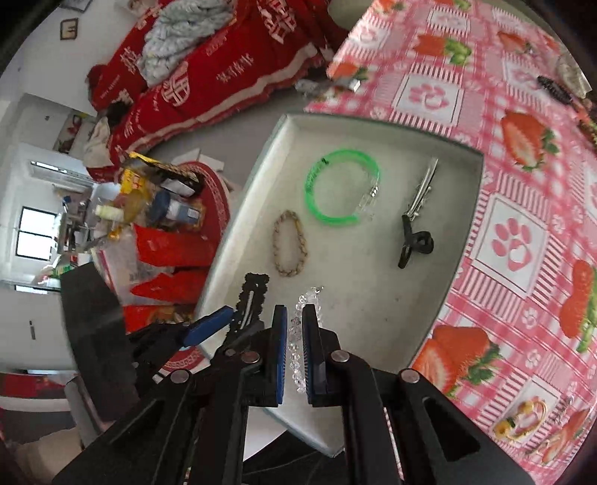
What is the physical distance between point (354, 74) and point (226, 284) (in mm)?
318

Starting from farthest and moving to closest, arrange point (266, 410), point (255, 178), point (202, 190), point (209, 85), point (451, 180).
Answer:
point (209, 85)
point (202, 190)
point (255, 178)
point (266, 410)
point (451, 180)

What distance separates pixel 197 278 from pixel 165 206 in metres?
0.205

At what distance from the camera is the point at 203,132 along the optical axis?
1.282m

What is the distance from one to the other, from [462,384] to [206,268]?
55.0 cm

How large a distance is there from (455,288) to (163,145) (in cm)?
209.5

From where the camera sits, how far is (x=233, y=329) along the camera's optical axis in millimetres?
201

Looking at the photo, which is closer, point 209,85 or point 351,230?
point 351,230

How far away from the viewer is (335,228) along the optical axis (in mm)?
207

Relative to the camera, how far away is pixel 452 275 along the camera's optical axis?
0.134 m

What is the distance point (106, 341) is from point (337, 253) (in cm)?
18.4

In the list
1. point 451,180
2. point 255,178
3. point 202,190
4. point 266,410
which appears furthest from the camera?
point 202,190

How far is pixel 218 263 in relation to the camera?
24.0cm

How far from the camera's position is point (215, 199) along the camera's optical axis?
615 mm

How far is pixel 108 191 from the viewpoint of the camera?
2.058 metres

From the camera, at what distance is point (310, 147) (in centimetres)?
23.4

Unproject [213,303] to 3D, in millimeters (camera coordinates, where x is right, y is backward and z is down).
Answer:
(-92, -256, 57)

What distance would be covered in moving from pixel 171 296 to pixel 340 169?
1.443 feet

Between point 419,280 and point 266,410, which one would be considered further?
point 266,410

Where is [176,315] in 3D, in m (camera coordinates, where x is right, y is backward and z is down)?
(-0.295, -0.518, 0.154)

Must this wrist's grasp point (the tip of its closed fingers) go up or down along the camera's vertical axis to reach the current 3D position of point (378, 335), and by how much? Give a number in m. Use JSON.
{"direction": "down", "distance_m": 0.032}

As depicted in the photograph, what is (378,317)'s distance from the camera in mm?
178

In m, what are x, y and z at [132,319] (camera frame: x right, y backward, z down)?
(-0.382, -0.437, 0.154)

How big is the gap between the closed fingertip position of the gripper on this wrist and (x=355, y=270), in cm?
8.7

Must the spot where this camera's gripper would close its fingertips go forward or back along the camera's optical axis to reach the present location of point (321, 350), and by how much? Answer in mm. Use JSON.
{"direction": "back", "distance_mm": 47}

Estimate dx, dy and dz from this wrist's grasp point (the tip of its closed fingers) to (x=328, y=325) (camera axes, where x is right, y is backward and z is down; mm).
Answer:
(32, -70, 27)
